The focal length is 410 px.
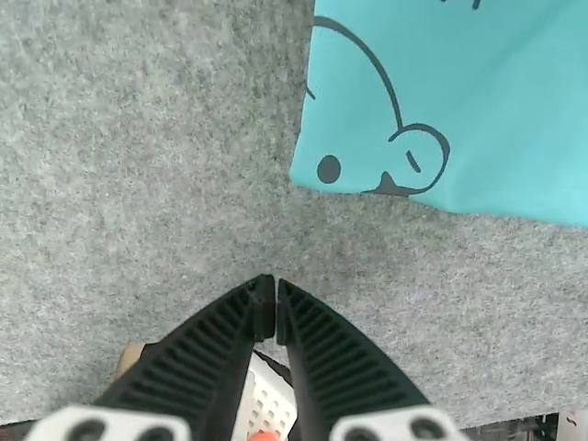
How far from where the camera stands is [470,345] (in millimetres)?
255

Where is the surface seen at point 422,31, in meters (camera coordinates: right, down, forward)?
(0.045, -0.071, 0.156)

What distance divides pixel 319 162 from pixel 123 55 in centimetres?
10.7

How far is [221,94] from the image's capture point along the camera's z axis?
0.20 meters

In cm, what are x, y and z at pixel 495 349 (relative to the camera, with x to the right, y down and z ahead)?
(11.9, 7.9, 25.7)

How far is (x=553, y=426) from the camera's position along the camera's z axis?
1.19m

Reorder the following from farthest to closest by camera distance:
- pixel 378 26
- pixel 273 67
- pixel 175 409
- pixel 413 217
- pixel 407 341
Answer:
pixel 407 341
pixel 413 217
pixel 273 67
pixel 378 26
pixel 175 409

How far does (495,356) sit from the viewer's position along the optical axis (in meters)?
0.26

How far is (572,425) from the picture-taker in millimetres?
1080

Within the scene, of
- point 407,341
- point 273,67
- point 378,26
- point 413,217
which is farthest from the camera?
point 407,341

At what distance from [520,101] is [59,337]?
0.28 metres

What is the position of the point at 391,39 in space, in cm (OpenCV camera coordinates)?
(3.3, -6.8, 15.6)

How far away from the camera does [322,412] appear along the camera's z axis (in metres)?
0.08

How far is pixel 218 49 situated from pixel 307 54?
0.04m

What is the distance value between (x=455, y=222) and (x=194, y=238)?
0.466 feet

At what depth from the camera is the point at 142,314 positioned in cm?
24.8

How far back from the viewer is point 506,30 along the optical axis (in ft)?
0.52

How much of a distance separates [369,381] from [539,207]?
12.3 cm

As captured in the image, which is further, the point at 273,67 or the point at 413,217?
the point at 413,217

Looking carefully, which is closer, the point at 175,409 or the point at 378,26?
the point at 175,409

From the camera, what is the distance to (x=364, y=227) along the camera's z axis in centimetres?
22.4

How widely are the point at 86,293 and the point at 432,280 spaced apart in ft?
0.66
